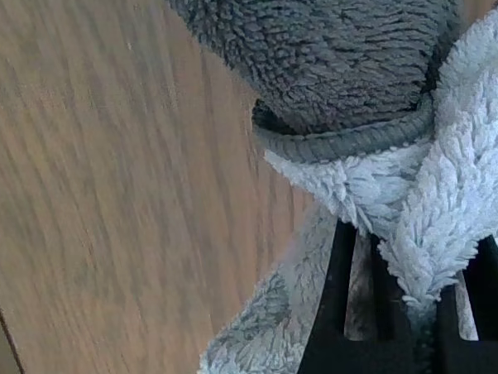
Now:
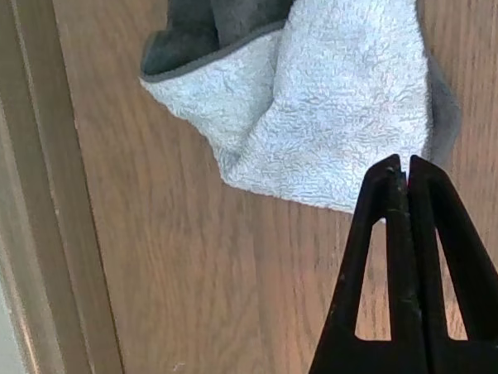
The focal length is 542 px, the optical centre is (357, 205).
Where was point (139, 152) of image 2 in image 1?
[40, 198]
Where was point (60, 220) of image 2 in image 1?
out of view
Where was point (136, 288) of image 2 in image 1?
[59, 366]
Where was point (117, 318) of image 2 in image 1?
out of view
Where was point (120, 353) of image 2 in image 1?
out of view
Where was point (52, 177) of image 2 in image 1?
out of view
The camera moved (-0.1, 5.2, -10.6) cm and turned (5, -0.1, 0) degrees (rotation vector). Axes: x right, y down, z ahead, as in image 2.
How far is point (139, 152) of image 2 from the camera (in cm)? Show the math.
In image 1: (40, 198)
Lens distortion: small
Without the rotation = (40, 198) rotated by (-5, 0.1, 0) degrees = (40, 245)
Parallax in x = 40 - 139 = -99 px
Pixels from centre = 40 - 357 = -317 px
Depth = (focal length * move right - pixels from centre * move ahead) / parallax = (542 * (-0.1) - (-317) * (-10.6)) / (-99) = (-54.2 - 3360.2) / (-99) = -3414.4 / (-99) = 34.5 cm
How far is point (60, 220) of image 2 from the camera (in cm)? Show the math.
In image 1: out of view, so can't triangulate
Depth by eye ≈ 33.6 cm
